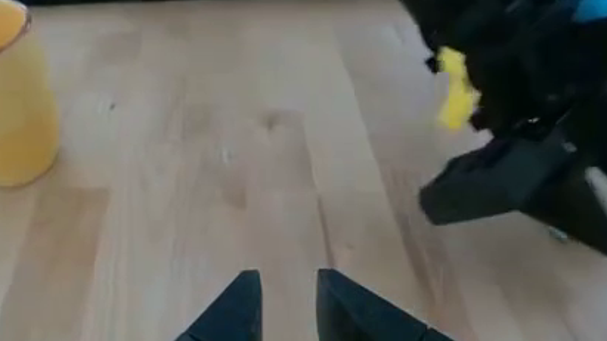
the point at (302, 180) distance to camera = 331 mm.
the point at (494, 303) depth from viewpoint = 272 mm.
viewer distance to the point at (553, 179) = 239 mm.
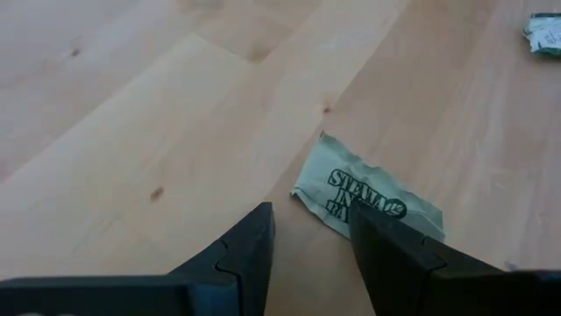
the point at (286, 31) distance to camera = 158 mm.
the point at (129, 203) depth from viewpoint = 109 mm.
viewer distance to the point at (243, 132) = 126 mm.
